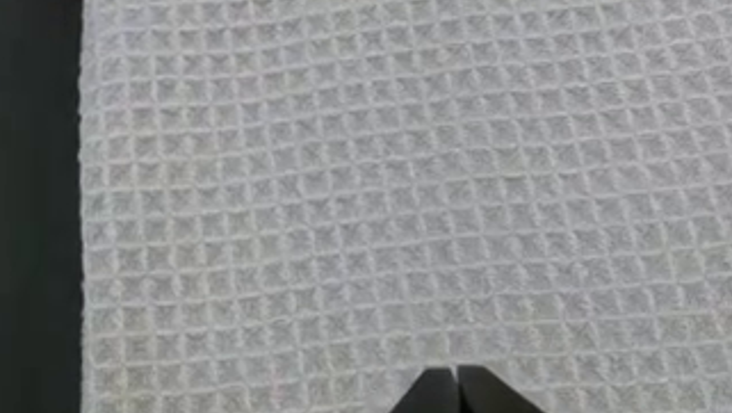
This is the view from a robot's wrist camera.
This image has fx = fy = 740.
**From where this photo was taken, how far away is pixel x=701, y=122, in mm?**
About 182 millimetres

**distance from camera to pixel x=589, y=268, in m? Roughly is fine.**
About 0.18 metres

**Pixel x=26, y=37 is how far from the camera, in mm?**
About 219 millimetres

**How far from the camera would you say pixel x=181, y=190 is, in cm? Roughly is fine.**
About 20 centimetres

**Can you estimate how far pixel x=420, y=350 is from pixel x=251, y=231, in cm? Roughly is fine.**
About 5 centimetres

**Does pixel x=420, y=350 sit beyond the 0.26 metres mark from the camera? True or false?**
False

